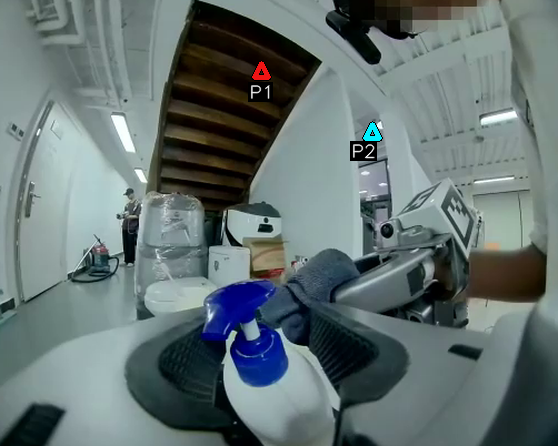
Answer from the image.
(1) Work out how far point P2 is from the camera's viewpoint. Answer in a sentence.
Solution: In camera coordinates, point P2 has a depth of 3485 mm.
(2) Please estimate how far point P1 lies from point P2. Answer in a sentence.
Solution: The Euclidean distance from point P1 to point P2 measures 3315 mm.
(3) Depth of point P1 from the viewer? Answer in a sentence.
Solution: By my estimate, point P1 is 1297 mm from the camera.
